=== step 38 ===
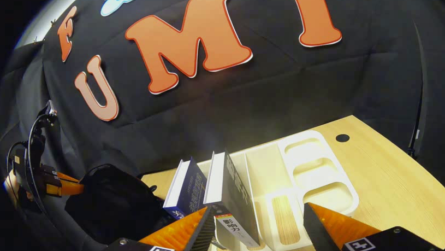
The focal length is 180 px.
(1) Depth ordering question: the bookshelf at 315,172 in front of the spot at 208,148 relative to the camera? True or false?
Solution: True.
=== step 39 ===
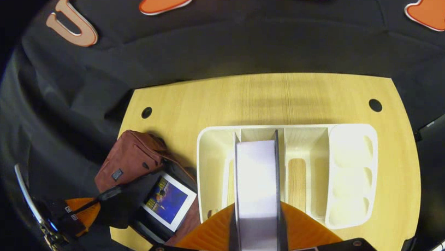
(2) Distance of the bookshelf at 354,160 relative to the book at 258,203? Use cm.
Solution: Somewhere around 25.9 cm.
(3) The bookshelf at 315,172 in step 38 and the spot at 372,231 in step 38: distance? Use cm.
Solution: The distance is about 25.8 cm.
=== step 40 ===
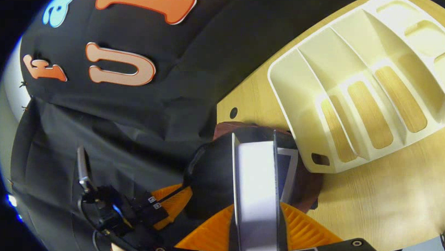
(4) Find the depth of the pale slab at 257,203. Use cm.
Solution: About 11.6 cm from the camera.
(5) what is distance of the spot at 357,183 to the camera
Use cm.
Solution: Approximately 27.1 cm.
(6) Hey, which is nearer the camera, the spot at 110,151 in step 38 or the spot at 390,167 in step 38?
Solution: The nearer one is the spot at 390,167 in step 38.
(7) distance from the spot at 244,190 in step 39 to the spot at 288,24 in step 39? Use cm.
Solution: Straight line: 36.1 cm.
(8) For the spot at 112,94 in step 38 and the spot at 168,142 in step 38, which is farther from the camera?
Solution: Looks like the spot at 168,142 in step 38.
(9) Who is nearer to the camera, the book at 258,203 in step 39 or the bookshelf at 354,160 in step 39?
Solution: The closer one is the book.
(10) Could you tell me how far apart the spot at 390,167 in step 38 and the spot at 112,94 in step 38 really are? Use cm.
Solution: About 99.9 cm apart.
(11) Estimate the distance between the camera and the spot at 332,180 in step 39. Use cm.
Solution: 25.9 cm, roughly.
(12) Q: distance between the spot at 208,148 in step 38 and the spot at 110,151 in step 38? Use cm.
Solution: That's roughly 48.1 cm.
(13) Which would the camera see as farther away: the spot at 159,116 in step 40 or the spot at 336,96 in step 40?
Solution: The farther one is the spot at 159,116 in step 40.
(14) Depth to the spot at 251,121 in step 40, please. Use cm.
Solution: Close to 62.3 cm.
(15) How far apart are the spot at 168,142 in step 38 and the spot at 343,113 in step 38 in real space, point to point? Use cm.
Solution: Approximately 76.8 cm.
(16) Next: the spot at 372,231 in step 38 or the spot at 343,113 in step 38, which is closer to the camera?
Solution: That would be the spot at 372,231 in step 38.
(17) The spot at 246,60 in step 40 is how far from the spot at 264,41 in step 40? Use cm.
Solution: 10.9 cm or so.
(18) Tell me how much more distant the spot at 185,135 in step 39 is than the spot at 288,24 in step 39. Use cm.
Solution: 28.1 cm more distance.
